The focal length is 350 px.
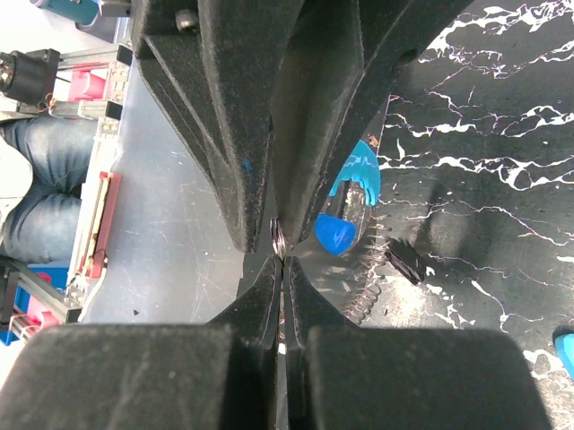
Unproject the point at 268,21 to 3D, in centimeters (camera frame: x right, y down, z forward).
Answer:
(-0.4, -3.8, 6.7)

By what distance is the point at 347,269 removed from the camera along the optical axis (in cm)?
39.0

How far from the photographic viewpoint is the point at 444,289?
1.091ft

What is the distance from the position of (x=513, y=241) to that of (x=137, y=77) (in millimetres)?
667

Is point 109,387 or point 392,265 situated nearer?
point 109,387

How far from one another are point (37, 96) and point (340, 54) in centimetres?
95.6

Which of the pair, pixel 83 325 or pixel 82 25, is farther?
pixel 82 25

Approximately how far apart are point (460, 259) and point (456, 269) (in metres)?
0.01

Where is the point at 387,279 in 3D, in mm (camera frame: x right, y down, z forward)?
(103, 63, 364)

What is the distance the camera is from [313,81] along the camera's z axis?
0.11m

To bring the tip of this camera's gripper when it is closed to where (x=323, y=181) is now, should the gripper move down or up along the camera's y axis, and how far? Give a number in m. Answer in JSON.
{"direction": "up", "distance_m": 0.032}

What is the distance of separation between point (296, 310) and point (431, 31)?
0.08m

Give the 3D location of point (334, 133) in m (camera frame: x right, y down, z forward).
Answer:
(0.014, -0.025, 0.105)

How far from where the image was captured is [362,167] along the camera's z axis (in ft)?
0.64

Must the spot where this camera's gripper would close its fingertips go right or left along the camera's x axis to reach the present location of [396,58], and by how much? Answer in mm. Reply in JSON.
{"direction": "right", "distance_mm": 30}

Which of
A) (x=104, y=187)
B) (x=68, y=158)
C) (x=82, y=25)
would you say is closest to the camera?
(x=104, y=187)

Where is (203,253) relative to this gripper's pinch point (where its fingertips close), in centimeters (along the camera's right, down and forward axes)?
(-12.3, 3.2, 37.0)

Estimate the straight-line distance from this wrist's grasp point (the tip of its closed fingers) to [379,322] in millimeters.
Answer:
252

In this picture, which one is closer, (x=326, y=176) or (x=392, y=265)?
(x=326, y=176)

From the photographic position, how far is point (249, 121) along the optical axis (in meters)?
0.09

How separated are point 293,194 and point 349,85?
0.05 meters

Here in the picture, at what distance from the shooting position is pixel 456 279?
0.33 m

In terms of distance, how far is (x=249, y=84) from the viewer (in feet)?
0.26

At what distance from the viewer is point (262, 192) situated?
0.11 metres

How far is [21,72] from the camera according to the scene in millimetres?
789

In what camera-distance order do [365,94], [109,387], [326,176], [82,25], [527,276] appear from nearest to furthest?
[109,387], [365,94], [326,176], [527,276], [82,25]

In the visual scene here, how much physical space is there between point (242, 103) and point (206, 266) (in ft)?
1.49
